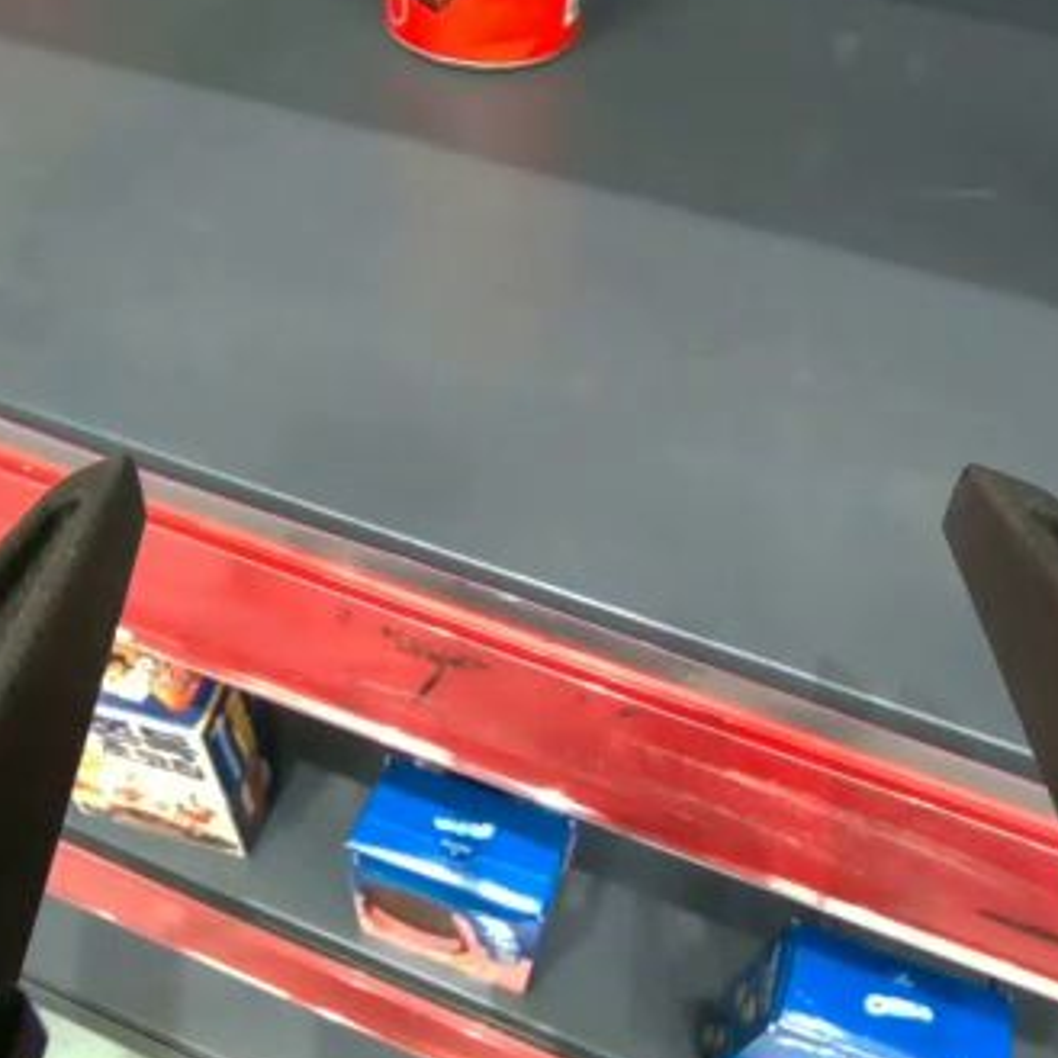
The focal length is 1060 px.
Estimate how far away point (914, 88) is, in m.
0.35
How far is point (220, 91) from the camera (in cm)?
32.7
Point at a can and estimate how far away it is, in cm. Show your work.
Location: (477, 1)
Endpoints: (387, 8), (580, 8)
Apparent span = 580 - 387 = 193 px
Real span: about 6.3 cm
Depth = focal length * real span / apparent span = 1060 * 6.3 / 193 = 34.6 cm
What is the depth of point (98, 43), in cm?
33.8
